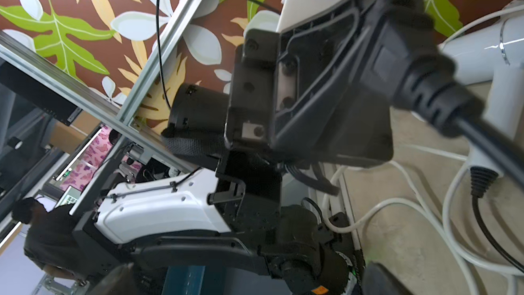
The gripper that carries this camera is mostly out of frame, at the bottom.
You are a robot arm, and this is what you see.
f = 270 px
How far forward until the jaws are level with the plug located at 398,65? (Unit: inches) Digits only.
0.6

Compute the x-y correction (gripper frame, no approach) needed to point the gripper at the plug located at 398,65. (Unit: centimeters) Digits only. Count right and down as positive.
[+4.4, -6.9]

